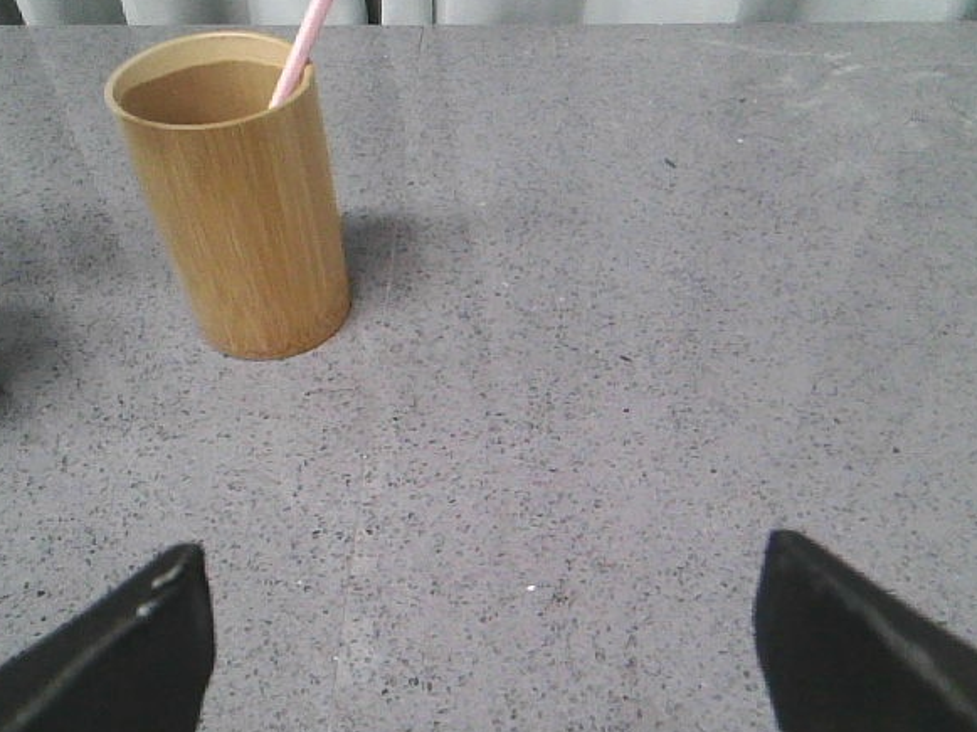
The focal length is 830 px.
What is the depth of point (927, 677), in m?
0.077
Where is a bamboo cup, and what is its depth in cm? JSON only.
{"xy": [231, 169], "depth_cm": 32.6}
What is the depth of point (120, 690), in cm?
8.7
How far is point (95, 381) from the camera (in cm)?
39.7
